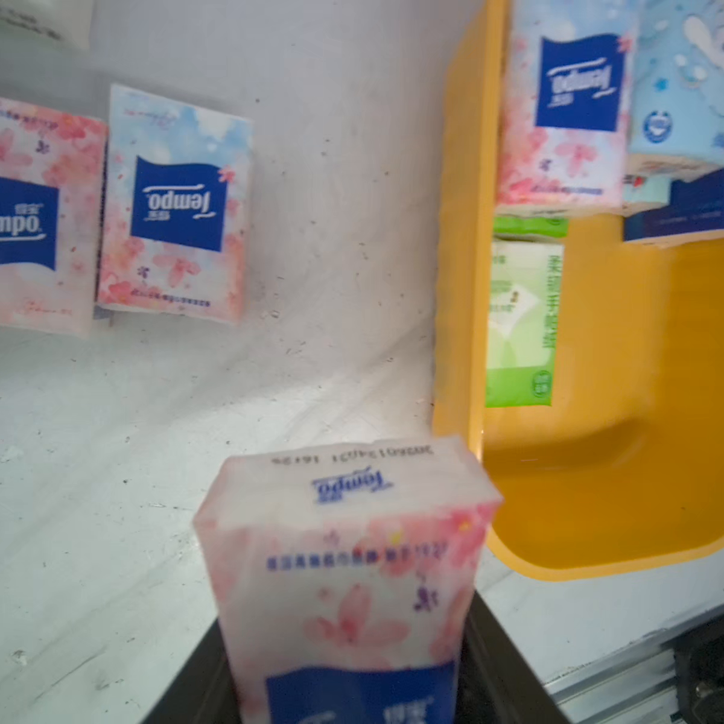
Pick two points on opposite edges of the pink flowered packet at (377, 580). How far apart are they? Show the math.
Actual size ≈ 4.0 cm
Endpoints: (209, 580), (474, 580)
Apparent size = 474 − 209 = 265 px
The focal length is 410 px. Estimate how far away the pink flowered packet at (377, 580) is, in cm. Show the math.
Distance from the camera = focal length × actual size / apparent size = 410 × 4.0 / 265 = 6.2 cm
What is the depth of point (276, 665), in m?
0.06
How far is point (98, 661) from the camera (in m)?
0.20
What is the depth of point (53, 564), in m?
0.19
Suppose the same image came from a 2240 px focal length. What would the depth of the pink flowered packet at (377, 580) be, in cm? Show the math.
Distance from the camera = focal length × actual size / apparent size = 2240 × 4.0 / 265 = 33.8 cm
